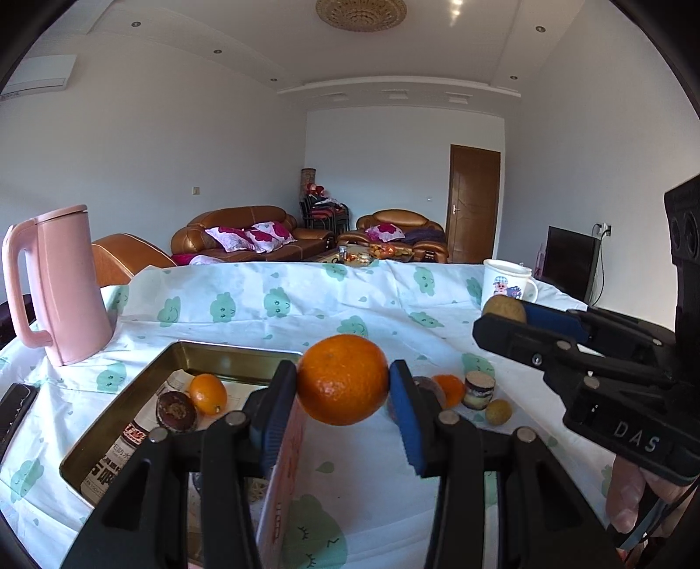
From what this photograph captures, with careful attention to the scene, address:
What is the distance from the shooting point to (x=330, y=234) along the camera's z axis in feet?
12.321

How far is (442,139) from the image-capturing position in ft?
11.910

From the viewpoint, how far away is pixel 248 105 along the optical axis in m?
2.773

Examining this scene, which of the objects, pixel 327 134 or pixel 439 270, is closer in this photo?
pixel 439 270

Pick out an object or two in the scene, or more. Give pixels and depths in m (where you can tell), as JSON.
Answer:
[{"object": "pink kettle", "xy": [57, 285]}, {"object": "dark brown fruit", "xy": [176, 412], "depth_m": 0.175}, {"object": "gold metal tin", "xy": [228, 355], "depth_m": 0.245}, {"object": "little yellow-green fruit", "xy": [498, 412], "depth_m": 0.199}, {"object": "small jar", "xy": [479, 388], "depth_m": 0.220}]

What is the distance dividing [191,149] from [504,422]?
3.201 meters

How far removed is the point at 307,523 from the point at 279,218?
12.230ft

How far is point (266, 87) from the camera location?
115.96 inches

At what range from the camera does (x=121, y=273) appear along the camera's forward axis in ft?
2.984

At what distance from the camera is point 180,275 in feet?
1.357

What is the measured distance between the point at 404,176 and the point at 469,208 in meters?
1.205

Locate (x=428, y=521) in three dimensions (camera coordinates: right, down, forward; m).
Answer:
(0.057, 0.146, 0.124)

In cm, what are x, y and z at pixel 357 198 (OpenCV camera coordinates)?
(25.8, -174.2, 436.5)

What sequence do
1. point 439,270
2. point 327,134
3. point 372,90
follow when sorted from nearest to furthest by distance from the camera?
point 439,270 < point 372,90 < point 327,134

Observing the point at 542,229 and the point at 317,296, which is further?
the point at 542,229

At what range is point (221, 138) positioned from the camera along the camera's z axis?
8.431 ft

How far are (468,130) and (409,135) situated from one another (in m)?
1.043

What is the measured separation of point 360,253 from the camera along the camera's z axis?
243.7cm
